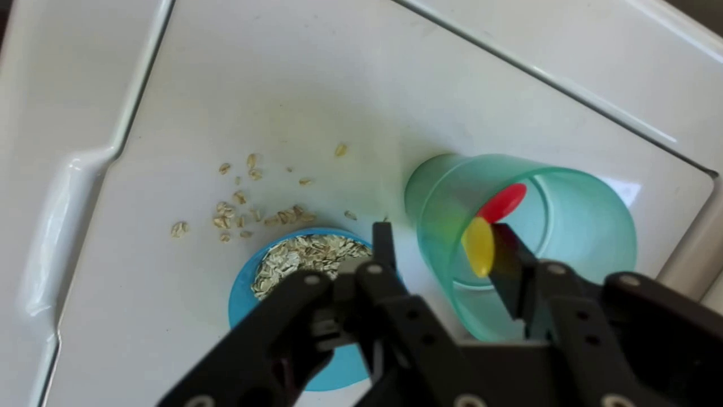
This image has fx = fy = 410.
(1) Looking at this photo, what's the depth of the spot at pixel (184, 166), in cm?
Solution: 29.3 centimetres
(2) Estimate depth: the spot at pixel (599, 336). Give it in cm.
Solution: 9.0 centimetres
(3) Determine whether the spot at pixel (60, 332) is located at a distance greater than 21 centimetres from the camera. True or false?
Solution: True
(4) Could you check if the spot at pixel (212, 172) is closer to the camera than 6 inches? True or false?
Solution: False
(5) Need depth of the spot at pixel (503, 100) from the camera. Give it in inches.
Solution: 12.1 inches
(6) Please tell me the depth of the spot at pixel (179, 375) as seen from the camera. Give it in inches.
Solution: 13.3 inches
